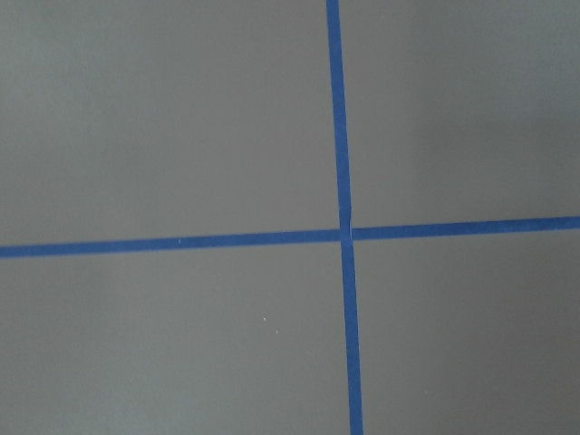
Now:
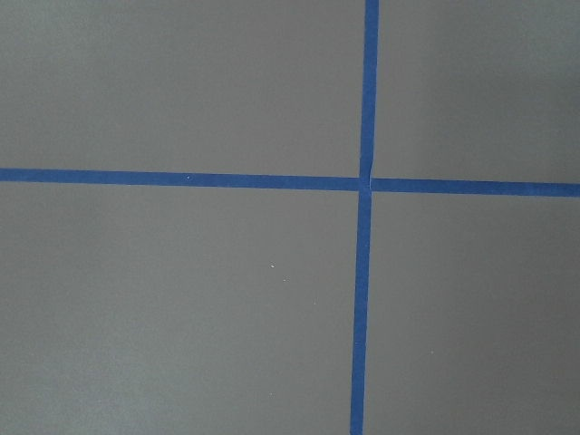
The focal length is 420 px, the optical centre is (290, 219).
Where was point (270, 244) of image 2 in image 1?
[261, 298]
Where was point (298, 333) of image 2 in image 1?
[295, 383]
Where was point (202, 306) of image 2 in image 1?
[201, 364]
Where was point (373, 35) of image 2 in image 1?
[340, 98]
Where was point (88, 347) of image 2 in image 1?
[94, 412]
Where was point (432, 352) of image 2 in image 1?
[427, 392]
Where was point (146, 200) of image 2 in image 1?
[142, 266]
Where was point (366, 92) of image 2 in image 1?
[338, 150]
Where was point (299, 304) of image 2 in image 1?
[294, 355]
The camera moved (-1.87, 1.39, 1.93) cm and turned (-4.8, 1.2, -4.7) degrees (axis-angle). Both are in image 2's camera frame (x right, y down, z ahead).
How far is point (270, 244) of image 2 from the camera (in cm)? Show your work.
Match in image 1: (261, 298)
Lens distortion: small
Corrected for the turn = (261, 298) rotated by (4.8, -1.2, 4.7) degrees = (248, 259)
Parallax in x = 248 - 270 = -22 px
Pixels from centre = 248 - 290 = -42 px
Depth = (focal length * move right - pixels from centre * move ahead) / parallax = (420 * (-1.87) - (-42) * 1.93) / (-22) = (-785.4 - (-81.06)) / (-22) = -704.34 / (-22) = 32.0 cm
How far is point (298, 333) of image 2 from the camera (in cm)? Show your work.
Match in image 1: (295, 383)
Lens distortion: small
Corrected for the turn = (295, 383) rotated by (4.8, -1.2, 4.7) degrees = (275, 343)
Parallax in x = 275 - 298 = -23 px
Pixels from centre = 275 - 290 = -15 px
Depth = (focal length * move right - pixels from centre * move ahead) / parallax = (420 * (-1.87) - (-15) * 1.93) / (-23) = (-785.4 - (-28.95)) / (-23) = -756.45 / (-23) = 32.9 cm
